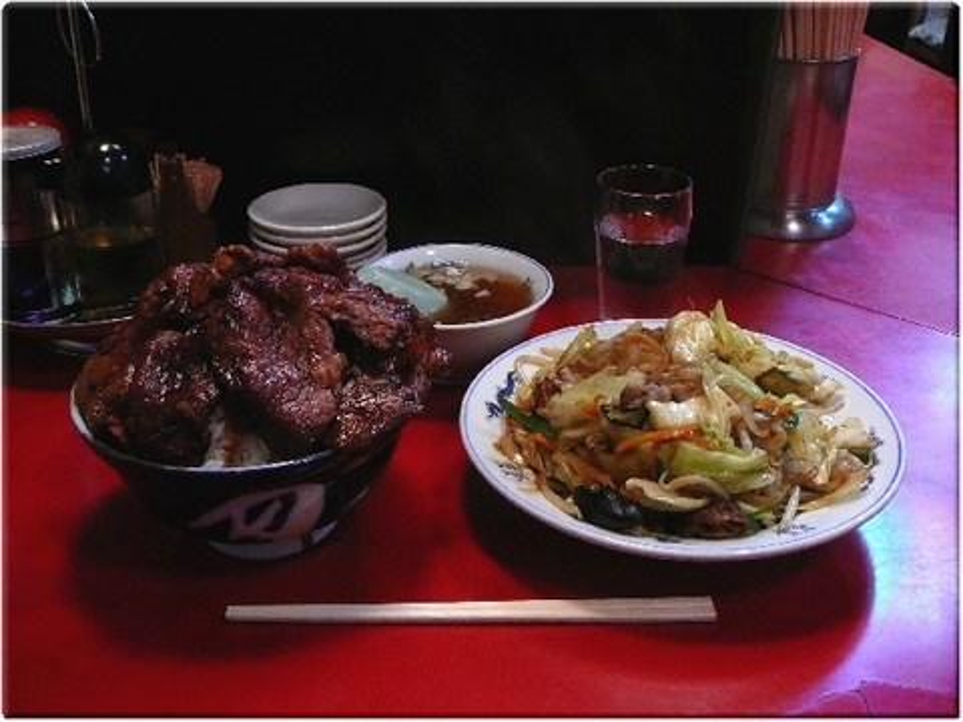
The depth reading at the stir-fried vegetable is 66cm.
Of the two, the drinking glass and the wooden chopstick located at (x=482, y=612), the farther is the drinking glass.
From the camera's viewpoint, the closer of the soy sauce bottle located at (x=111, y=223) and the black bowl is the black bowl.
